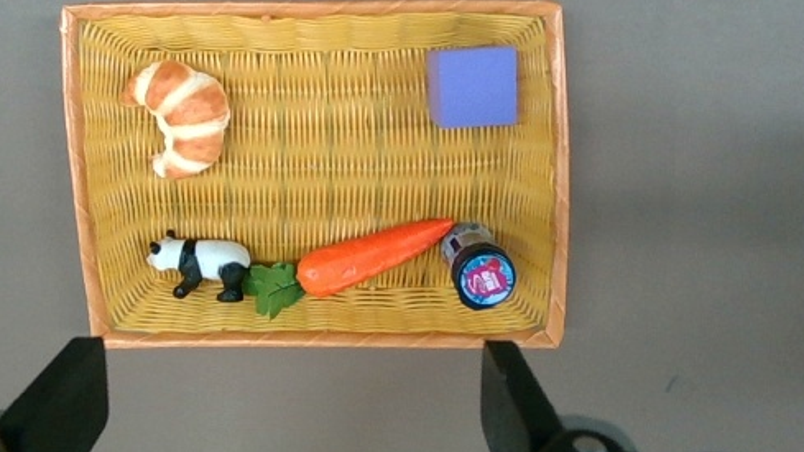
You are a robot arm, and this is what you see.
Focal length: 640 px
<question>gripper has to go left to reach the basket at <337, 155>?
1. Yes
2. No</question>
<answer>2</answer>
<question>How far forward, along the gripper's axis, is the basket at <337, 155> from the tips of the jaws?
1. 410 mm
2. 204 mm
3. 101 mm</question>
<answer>1</answer>
